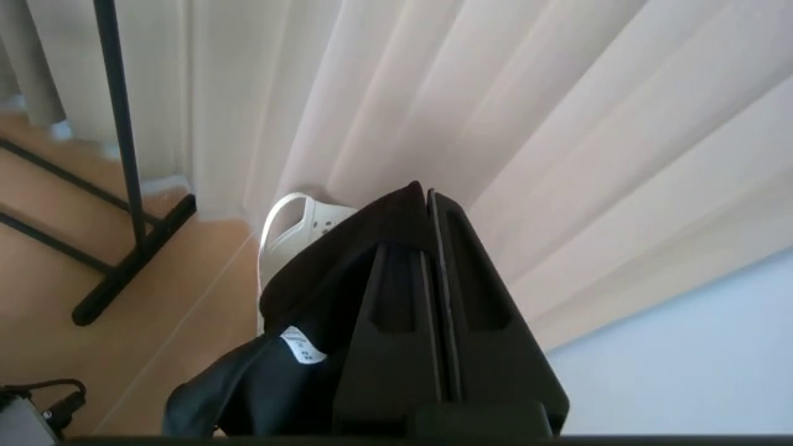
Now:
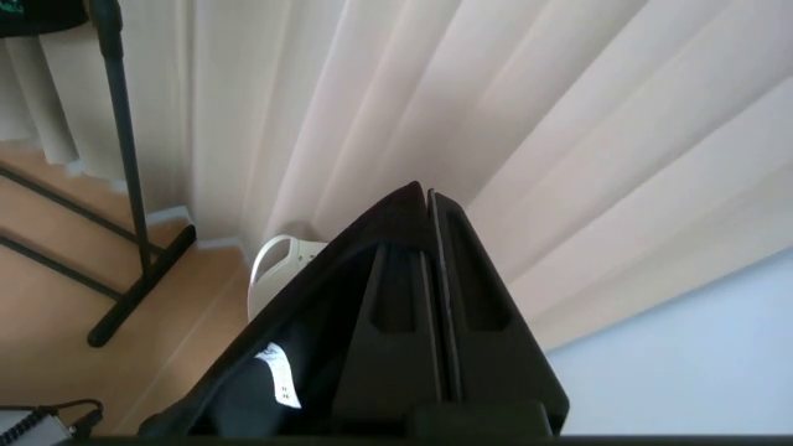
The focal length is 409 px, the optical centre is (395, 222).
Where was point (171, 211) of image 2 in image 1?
[169, 180]
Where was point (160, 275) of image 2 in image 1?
[156, 247]
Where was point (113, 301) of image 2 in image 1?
[102, 275]
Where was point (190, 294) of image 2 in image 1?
[190, 268]
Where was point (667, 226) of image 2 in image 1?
[774, 155]
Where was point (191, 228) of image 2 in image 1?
[191, 198]
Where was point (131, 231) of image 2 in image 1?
[124, 199]
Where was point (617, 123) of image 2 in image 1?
[731, 12]
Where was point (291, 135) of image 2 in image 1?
[310, 67]
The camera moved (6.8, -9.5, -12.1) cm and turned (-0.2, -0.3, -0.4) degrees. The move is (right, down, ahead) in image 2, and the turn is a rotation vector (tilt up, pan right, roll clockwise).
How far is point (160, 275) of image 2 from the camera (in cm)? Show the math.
In image 1: (156, 247)
Lens distortion: small
With the camera's turn undone = (156, 247) rotated by (0.2, 0.3, 0.4) degrees = (159, 244)
Shift in y = 244 - 275 = -31 px
Pixels from centre = 244 - 222 = 22 px
Depth = (focal length · move down - pixels from centre · move ahead) / shift = (409 · (-9.5) - 22 · (-12.1)) / (-31) = (-3885.5 - (-266.2)) / (-31) = -3619.3 / (-31) = 116.8 cm
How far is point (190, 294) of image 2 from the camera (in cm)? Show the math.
In image 1: (190, 268)
Lens distortion: small
With the camera's turn undone = (190, 268) rotated by (0.2, 0.3, 0.4) degrees = (192, 265)
Shift in y = 265 - 294 = -29 px
Pixels from centre = 265 - 222 = 43 px
Depth = (focal length · move down - pixels from centre · move ahead) / shift = (409 · (-9.5) - 43 · (-12.1)) / (-29) = (-3885.5 - (-520.3)) / (-29) = -3365.2 / (-29) = 116.0 cm
